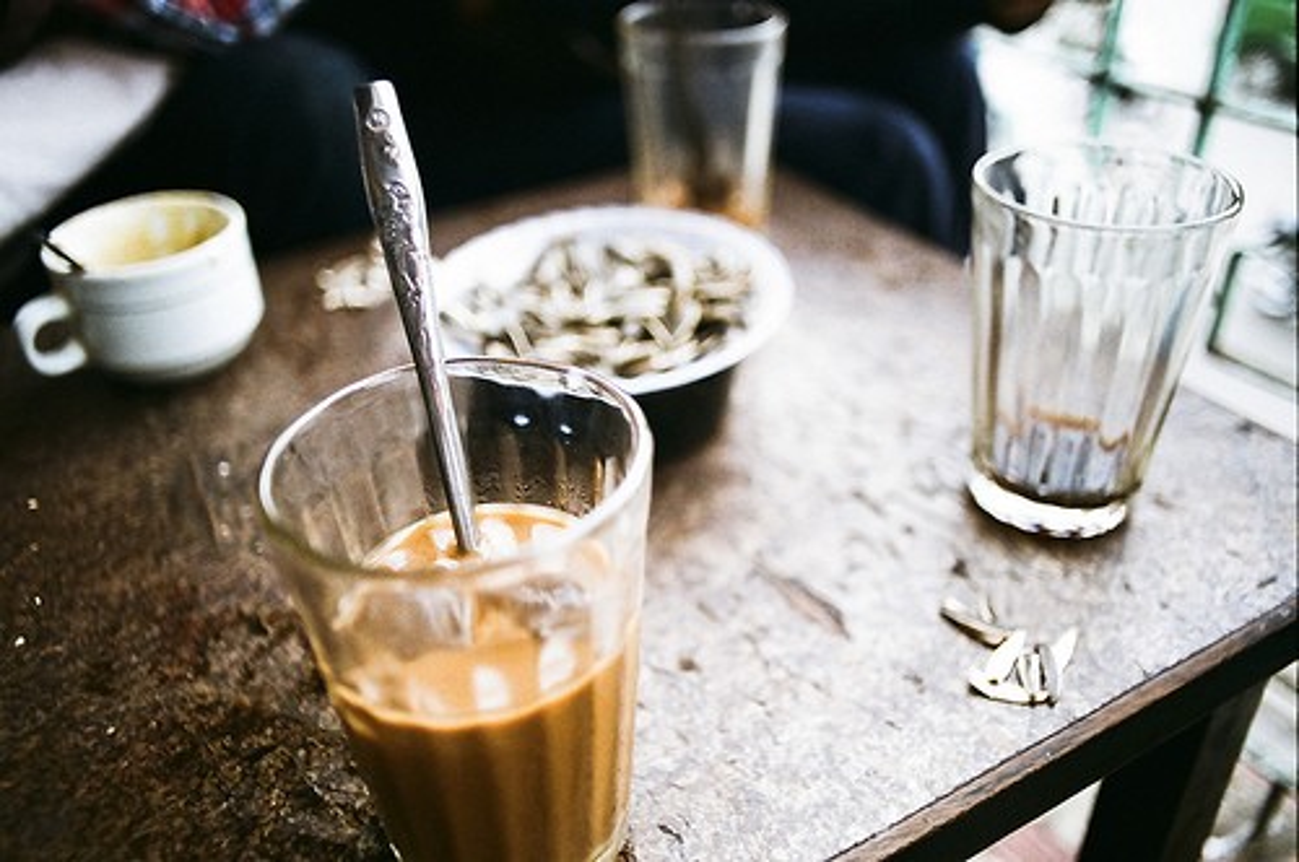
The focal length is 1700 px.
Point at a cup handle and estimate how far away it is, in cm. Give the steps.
Position in the image: (35, 328)
Endpoints: (32, 299), (63, 372)
Apparent size = √((63 - 32)² + (372 - 299)²) = 79 px
Real size ≈ 2.9 cm
Depth = focal length · real size / apparent size = 1700 · 2.9 / 79 = 62.4 cm
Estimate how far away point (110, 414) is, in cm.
61.9
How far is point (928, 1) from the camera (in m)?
0.904
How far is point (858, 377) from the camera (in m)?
0.625
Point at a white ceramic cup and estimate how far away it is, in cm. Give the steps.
Position in the image: (146, 289)
Endpoints: (16, 331), (250, 255)
Apparent size = √((250 - 16)² + (331 - 255)²) = 246 px
Real size ≈ 8.8 cm
Depth = focal length · real size / apparent size = 1700 · 8.8 / 246 = 60.8 cm
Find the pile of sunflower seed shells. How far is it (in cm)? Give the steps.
Position in the image: (609, 305)
Endpoints: (442, 318), (749, 294)
Apparent size = √((749 - 442)² + (318 - 294)²) = 308 px
Real size ≈ 11.1 cm
Depth = focal length · real size / apparent size = 1700 · 11.1 / 308 = 61.3 cm
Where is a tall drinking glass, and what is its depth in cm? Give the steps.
Position in the image: (1084, 320)
Endpoints: (1037, 528), (1121, 149)
Apparent size = √((1121 - 1037)² + (528 - 149)²) = 388 px
Real size ≈ 12.3 cm
Depth = focal length · real size / apparent size = 1700 · 12.3 / 388 = 53.9 cm
